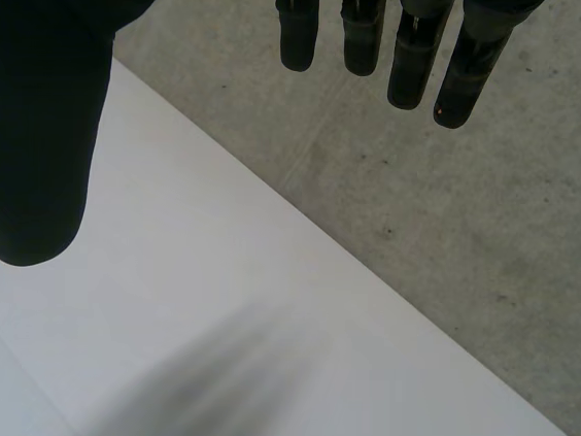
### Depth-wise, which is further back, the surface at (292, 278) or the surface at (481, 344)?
the surface at (481, 344)

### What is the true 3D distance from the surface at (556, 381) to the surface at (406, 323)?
approximately 24.5 centimeters

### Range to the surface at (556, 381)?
approximately 63.4 centimeters

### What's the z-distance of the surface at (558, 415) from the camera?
approximately 64.1 centimeters

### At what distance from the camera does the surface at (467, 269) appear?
approximately 66.1 centimeters

